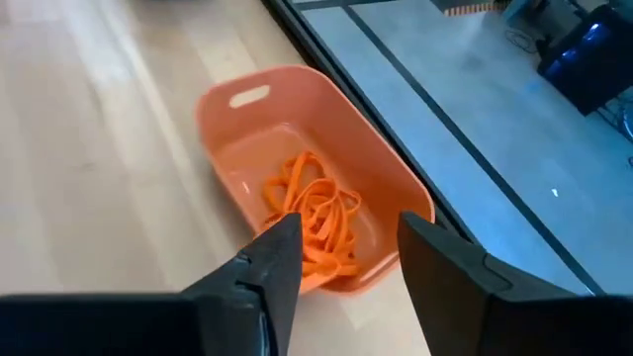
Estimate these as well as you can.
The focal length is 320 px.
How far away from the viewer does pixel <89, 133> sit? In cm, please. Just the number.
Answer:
23.4
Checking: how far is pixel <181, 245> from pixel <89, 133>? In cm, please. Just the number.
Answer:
10.9
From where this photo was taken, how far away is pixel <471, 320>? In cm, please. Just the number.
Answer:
6.3
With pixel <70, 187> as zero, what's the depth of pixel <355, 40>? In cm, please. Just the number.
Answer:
148.7
